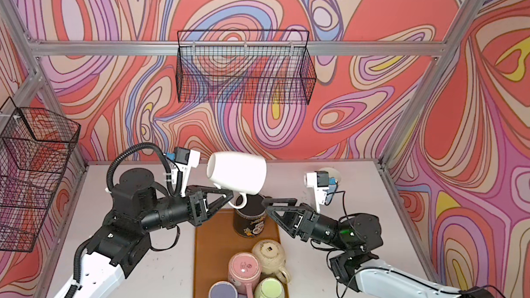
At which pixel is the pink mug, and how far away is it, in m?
(244, 267), 0.831 m
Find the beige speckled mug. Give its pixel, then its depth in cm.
(271, 254), 88.2 cm
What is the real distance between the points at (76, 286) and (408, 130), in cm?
115.6
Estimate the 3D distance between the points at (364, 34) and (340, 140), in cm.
39.0
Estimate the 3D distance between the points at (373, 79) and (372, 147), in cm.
30.4
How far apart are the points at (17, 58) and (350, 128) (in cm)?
108.7
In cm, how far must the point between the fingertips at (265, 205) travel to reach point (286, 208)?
5.8
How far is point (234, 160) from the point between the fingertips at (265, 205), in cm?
12.7
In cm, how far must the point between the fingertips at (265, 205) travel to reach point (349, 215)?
17.1
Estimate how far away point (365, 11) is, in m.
0.859
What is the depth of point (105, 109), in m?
1.087
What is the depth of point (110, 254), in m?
0.502
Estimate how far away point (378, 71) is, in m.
0.993
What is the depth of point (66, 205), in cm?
115.7
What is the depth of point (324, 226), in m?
0.665
